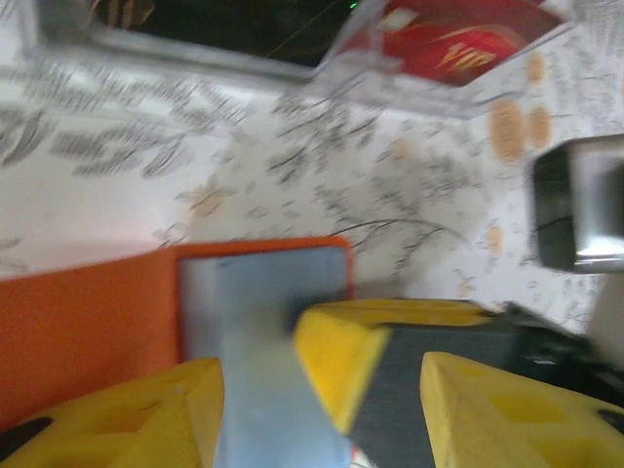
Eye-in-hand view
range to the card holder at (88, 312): 109 mm
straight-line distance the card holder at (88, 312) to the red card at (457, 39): 167 mm
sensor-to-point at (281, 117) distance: 145 mm
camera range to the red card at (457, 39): 154 mm
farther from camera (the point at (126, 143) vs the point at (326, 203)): the point at (326, 203)
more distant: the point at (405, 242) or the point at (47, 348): the point at (405, 242)
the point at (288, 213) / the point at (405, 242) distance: 67 mm
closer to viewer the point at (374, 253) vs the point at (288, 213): the point at (288, 213)
